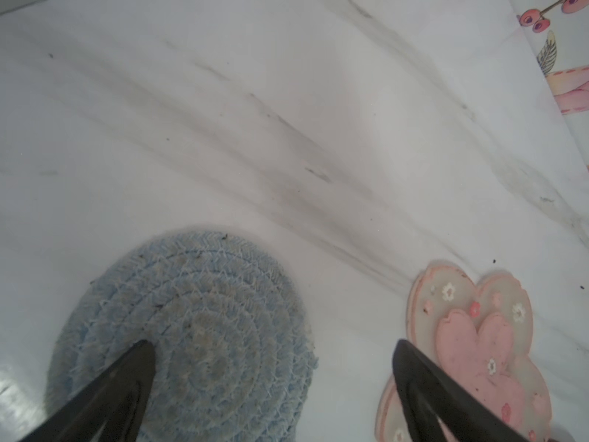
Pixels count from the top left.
Which of the two, the spot at pixel (x=387, y=319) or the spot at pixel (x=126, y=147), is further from the camera? The spot at pixel (x=387, y=319), by depth.
If I'm looking through this camera, how far away is the grey round coaster located at (x=199, y=336)? Looks like 4.0 inches.
the depth at the spot at pixel (x=267, y=304)? It's roughly 4.6 inches from the lens.
